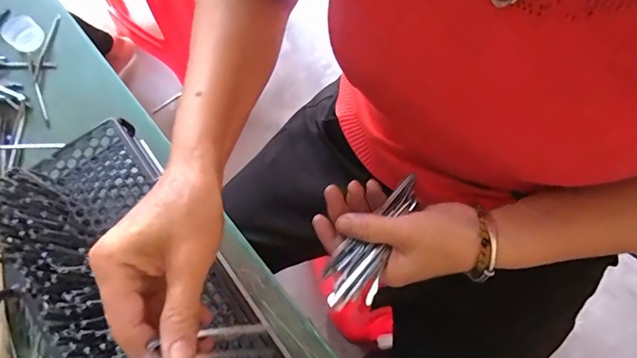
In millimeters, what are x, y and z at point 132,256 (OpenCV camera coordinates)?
(-104, 44, 243)

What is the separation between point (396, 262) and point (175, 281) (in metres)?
0.17

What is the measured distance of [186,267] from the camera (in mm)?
250

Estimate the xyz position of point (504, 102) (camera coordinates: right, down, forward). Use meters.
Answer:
(0.139, -0.057, 0.323)

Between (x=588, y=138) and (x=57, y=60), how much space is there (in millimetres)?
584

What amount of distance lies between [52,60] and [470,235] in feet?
1.76

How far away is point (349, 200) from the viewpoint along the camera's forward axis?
1.195 ft

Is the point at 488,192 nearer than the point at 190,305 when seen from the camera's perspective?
No

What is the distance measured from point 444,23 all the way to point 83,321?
1.096 ft

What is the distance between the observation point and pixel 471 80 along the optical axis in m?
0.33

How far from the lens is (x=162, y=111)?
121.0cm

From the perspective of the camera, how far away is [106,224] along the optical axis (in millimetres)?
382

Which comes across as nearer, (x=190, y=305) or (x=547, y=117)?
(x=190, y=305)

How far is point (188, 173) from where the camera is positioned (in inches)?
10.74

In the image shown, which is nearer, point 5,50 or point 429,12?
point 429,12

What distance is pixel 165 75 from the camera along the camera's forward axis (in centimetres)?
125.0

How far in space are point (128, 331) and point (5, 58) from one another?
48.6 centimetres

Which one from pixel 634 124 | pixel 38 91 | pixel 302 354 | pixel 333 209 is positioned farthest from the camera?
pixel 38 91

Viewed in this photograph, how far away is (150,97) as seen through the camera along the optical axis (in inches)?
48.11

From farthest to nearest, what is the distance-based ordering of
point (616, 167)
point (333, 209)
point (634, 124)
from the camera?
1. point (333, 209)
2. point (616, 167)
3. point (634, 124)

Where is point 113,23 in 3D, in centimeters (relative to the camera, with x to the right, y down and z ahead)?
(-59.3, -44.9, 124.8)

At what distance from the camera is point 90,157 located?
1.318 ft

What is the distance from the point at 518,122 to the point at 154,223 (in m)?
0.26
